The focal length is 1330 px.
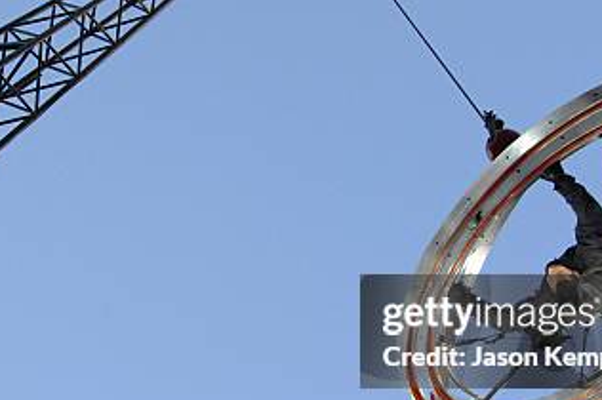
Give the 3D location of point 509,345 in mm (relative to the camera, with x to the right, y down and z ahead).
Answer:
(3839, 2684, 24719)

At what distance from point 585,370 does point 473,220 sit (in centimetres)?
620

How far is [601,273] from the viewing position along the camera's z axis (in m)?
23.3

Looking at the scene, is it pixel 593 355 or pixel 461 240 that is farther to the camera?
pixel 593 355

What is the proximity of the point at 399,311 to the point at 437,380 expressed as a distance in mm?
1541

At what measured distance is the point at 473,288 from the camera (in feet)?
77.9

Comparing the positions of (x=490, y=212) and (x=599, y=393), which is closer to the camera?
(x=490, y=212)

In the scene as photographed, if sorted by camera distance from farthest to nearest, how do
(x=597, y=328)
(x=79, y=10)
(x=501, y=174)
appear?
(x=79, y=10), (x=597, y=328), (x=501, y=174)

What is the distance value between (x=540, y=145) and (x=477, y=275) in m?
3.46

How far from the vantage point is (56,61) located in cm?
3117

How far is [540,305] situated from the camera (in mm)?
23371

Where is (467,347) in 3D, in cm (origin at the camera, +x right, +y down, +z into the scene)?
(302, 267, 2428)

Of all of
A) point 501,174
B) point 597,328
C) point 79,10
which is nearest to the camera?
point 501,174

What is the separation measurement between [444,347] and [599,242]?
321cm

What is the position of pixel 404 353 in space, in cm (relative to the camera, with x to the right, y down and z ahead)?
(177, 262, 2285)

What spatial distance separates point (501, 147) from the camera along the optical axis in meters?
23.3

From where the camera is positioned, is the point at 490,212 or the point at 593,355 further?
the point at 593,355

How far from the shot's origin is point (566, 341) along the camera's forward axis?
2488 centimetres

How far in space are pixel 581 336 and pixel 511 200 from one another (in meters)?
5.08

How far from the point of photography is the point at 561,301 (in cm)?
2313

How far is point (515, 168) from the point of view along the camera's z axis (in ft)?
68.8

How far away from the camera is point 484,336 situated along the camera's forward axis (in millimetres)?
23965

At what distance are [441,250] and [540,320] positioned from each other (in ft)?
9.25
